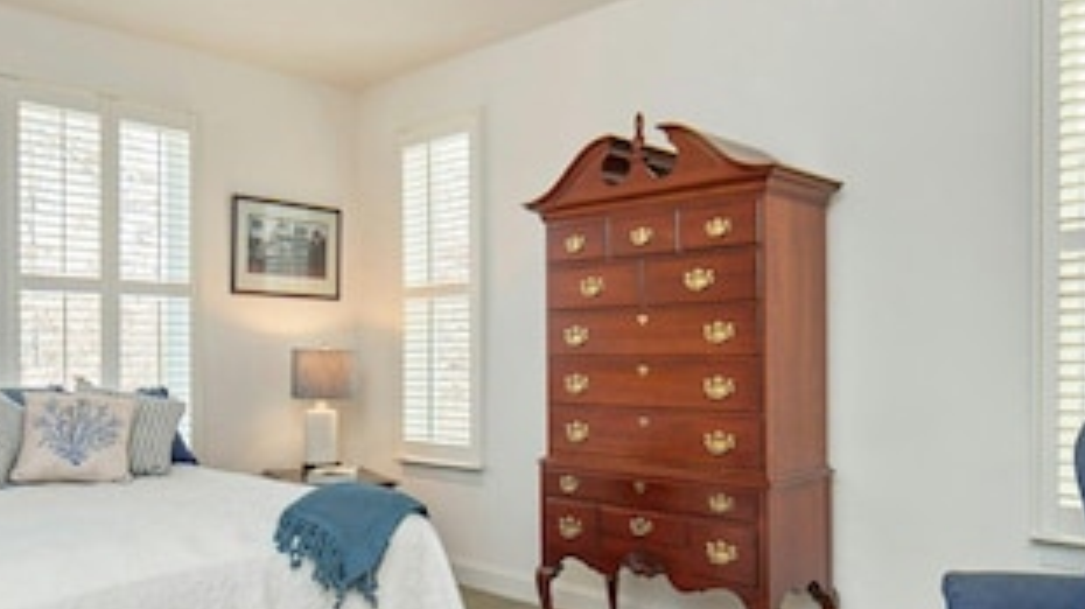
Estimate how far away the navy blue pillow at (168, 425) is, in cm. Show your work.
Endpoints: (162, 386), (162, 474)
Real span ≈ 38.5 cm
Span in the image = 474 - 386 = 88 px
Focal length ≈ 940 px
Depth = focal length × real span / span in the image = 940 × 38.5 / 88 = 411.2 cm
